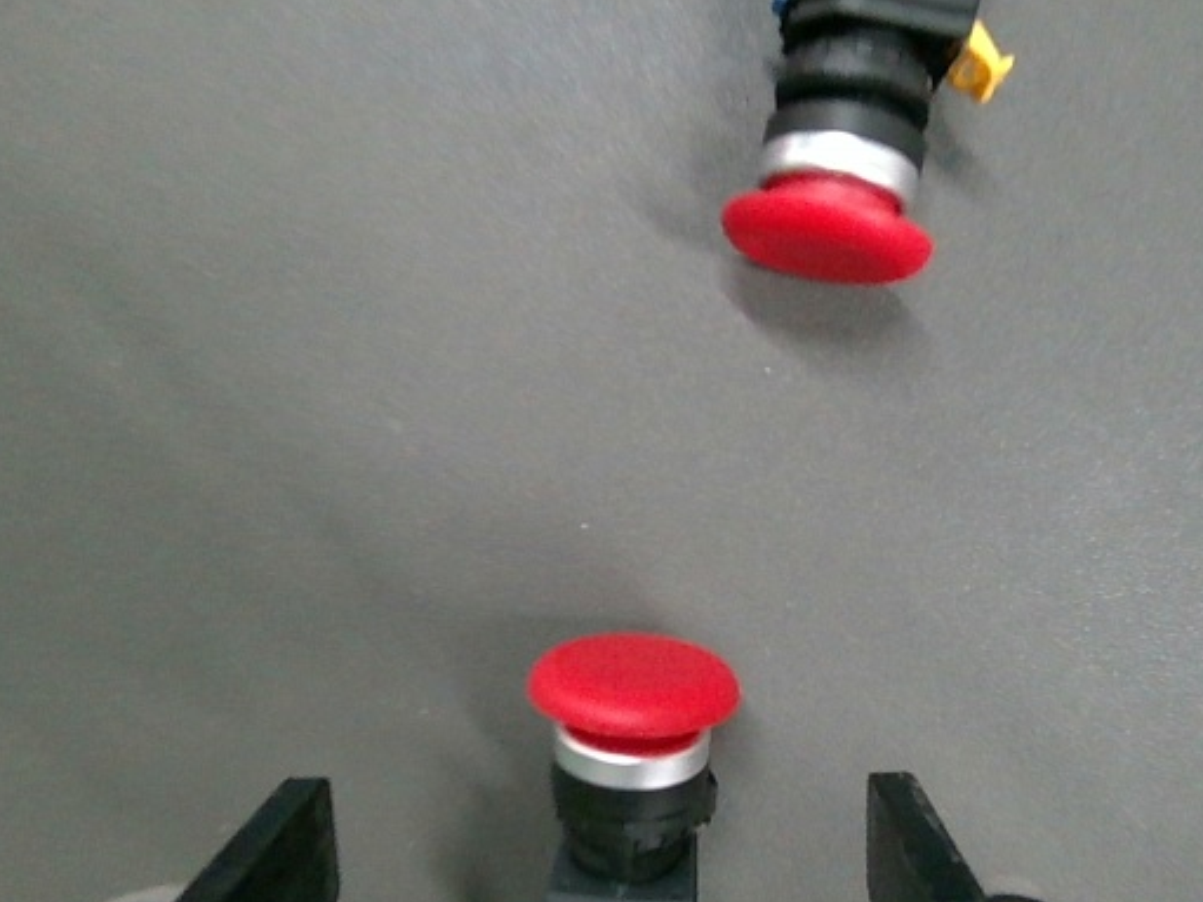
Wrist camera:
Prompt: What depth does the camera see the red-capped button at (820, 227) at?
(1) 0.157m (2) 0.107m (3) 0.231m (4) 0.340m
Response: (1) 0.157m

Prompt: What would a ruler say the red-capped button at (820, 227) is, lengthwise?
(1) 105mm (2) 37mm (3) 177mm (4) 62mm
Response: (2) 37mm

